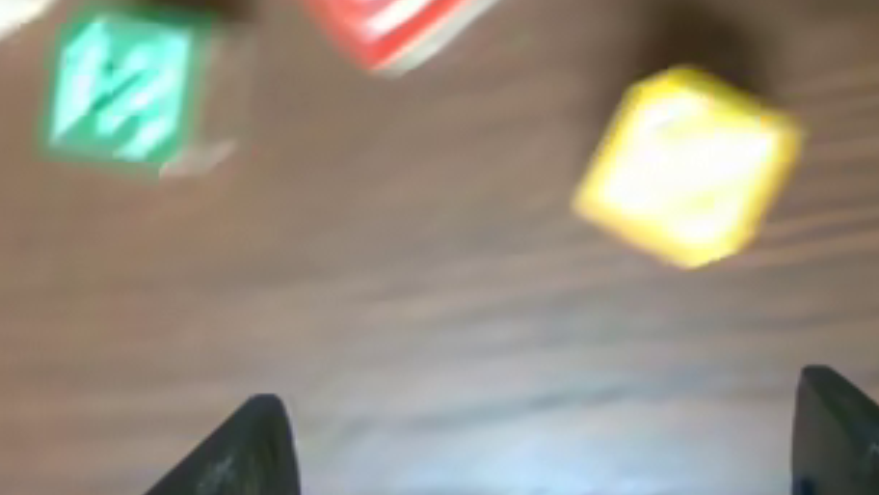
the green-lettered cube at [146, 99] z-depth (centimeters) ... 19.7
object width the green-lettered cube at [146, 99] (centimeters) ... 3.9
